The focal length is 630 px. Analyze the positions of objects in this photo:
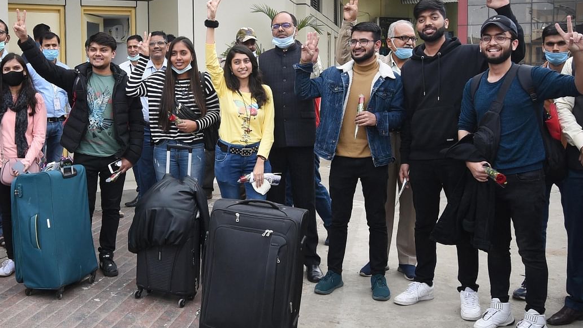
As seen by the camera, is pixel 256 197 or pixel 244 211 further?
pixel 256 197

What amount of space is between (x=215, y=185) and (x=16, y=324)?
207 inches

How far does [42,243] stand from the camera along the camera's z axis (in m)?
4.52

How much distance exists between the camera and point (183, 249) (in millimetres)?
4559

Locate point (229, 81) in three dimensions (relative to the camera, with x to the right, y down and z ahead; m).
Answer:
(-0.49, -0.66, 5.00)

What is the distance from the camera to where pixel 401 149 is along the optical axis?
4833 mm

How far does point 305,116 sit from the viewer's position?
17.0ft

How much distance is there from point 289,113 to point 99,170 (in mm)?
1644

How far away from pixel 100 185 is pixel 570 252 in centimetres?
368

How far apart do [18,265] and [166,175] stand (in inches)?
50.4

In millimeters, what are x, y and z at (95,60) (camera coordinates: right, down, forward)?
(-1606, -844, 5100)

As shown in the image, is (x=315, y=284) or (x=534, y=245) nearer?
(x=534, y=245)

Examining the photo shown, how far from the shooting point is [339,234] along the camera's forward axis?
4.94 metres

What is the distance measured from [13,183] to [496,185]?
11.1 ft

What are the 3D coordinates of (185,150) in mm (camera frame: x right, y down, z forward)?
(-840, -106, 4963)

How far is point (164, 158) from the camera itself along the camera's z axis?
196 inches

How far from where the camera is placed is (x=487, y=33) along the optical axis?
4.05m

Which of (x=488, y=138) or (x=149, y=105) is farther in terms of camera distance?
(x=149, y=105)

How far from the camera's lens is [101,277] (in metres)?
5.17

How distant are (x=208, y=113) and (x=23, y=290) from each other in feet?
6.51

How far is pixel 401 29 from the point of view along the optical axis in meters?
5.51
